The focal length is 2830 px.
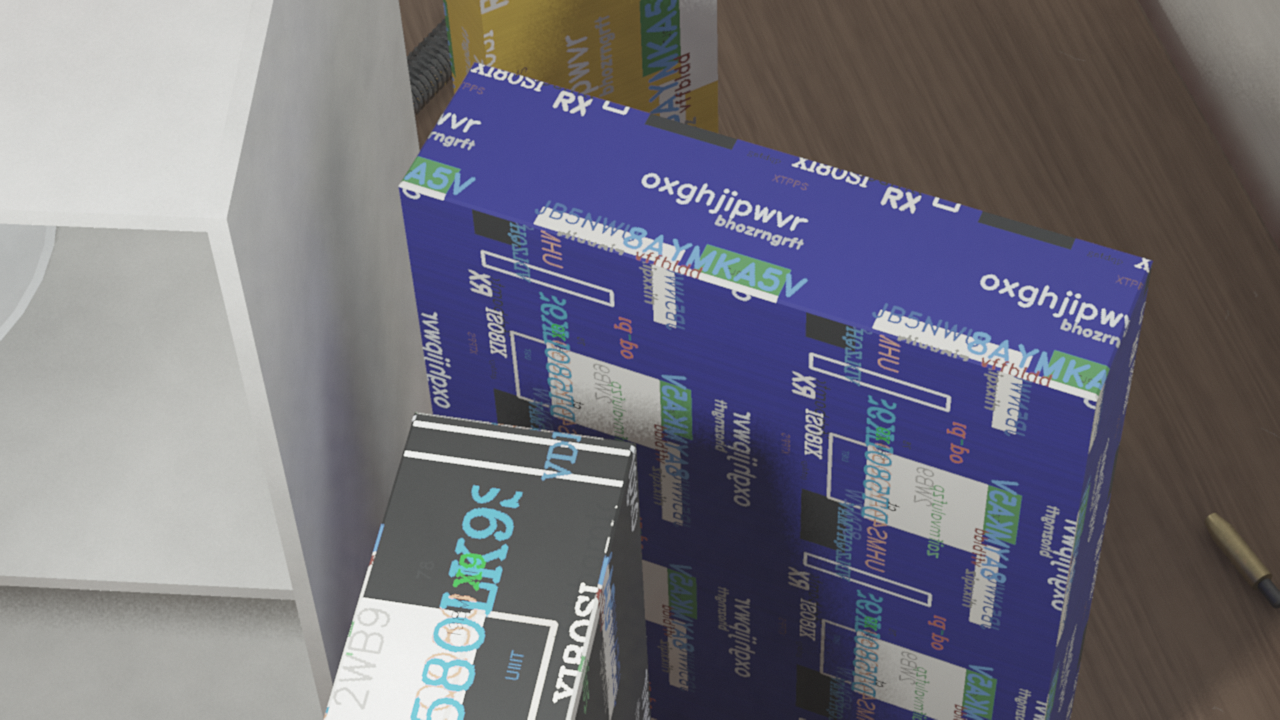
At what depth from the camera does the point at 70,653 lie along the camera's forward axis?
1.01m

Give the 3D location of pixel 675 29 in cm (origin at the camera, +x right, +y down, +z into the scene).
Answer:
(1.3, -12.2, 104.8)

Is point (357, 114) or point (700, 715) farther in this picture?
point (700, 715)

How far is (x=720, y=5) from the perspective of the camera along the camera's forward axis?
1.20 m

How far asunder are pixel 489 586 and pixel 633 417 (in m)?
0.17

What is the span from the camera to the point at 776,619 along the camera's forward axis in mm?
891

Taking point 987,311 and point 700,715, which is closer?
point 987,311

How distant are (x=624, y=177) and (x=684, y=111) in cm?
29.9

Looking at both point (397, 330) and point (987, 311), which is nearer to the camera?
point (987, 311)

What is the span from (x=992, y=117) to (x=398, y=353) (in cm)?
31.3

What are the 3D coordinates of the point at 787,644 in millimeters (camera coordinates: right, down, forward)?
(47, 90, 900)

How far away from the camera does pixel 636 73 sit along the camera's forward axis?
3.464 ft

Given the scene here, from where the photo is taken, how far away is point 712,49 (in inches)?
42.01

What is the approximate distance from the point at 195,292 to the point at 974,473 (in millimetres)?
259

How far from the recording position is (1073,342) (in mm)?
752

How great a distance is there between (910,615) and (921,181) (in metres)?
0.32

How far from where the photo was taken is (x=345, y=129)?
842 millimetres

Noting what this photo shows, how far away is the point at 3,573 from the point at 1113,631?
399mm

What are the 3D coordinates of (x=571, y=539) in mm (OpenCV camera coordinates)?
(-17, 43, 685)

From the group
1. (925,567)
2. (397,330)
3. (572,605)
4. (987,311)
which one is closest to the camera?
(572,605)

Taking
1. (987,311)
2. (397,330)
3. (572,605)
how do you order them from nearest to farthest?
1. (572,605)
2. (987,311)
3. (397,330)

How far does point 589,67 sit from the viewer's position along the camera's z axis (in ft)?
3.41

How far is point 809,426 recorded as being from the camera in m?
0.80
